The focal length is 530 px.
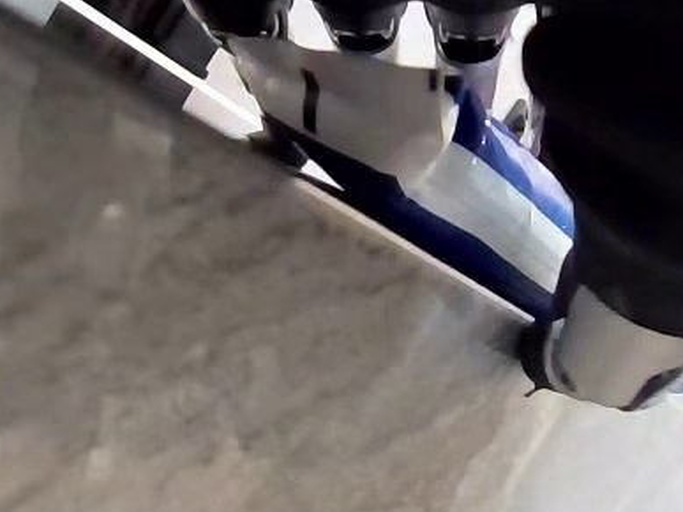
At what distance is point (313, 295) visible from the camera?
70mm

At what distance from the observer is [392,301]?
8.1 centimetres

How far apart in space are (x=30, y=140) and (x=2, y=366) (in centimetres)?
5.0

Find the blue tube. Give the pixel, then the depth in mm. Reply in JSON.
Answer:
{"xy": [502, 186], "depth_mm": 108}

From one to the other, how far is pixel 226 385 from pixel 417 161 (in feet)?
0.18

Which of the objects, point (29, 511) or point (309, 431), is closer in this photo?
point (29, 511)

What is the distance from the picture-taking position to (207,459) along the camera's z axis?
2.67 inches

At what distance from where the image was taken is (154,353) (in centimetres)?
5.7

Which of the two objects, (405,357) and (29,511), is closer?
(29,511)

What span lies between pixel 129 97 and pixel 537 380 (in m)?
0.10

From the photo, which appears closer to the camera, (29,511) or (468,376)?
(29,511)

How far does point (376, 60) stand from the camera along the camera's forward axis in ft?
0.29

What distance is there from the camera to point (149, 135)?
9.6 cm

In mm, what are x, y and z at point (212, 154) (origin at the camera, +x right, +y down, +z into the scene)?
(-24, -19, 103)

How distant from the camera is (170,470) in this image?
0.06 m

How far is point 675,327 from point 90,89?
0.319ft

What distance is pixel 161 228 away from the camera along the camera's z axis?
5.4 cm

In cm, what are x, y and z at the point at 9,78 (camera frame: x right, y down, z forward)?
(-4.8, -2.6, 8.3)
